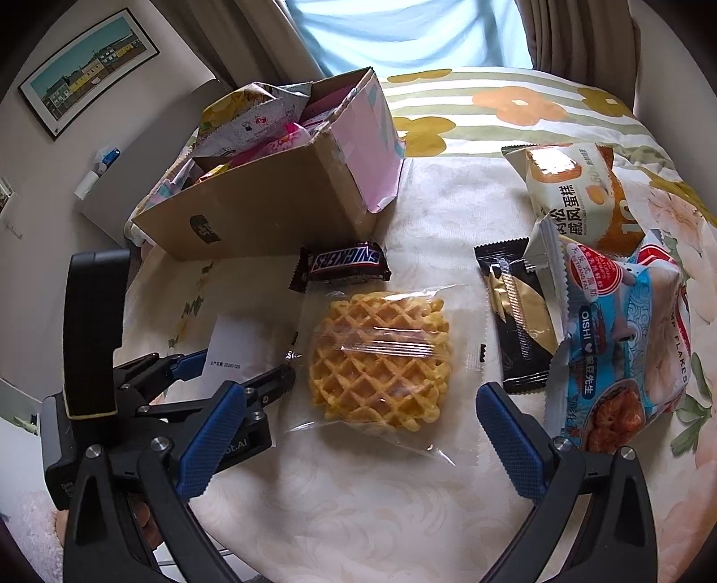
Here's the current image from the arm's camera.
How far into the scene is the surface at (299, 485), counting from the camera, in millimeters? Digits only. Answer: 151
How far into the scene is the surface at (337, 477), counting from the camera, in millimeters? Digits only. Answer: 147
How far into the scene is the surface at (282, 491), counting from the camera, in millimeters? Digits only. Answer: 151
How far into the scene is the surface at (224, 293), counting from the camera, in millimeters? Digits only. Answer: 267
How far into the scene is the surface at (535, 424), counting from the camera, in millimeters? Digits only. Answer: 73
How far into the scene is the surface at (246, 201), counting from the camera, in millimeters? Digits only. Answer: 190
